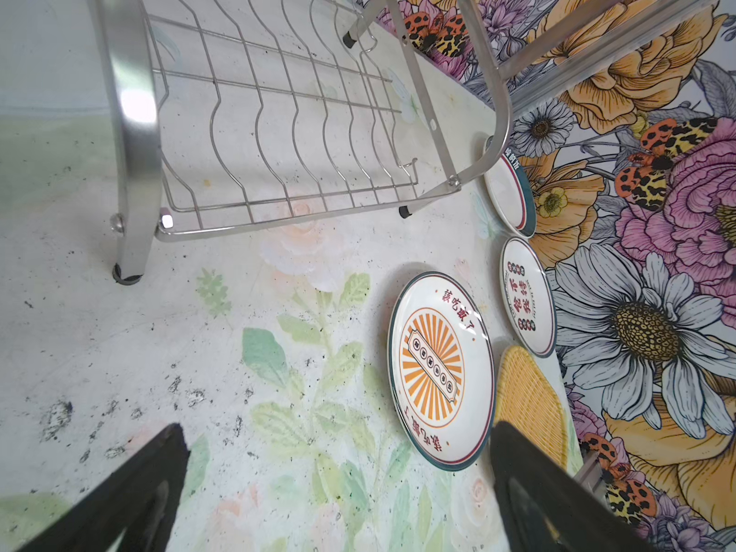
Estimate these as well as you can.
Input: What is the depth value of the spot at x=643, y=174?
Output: Approx. 637 mm
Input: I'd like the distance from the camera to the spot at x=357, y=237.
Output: Approx. 341 mm
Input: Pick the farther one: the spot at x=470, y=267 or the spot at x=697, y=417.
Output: The spot at x=697, y=417
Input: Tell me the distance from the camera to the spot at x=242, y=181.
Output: Approx. 258 mm
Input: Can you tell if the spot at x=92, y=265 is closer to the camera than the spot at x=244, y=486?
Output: Yes
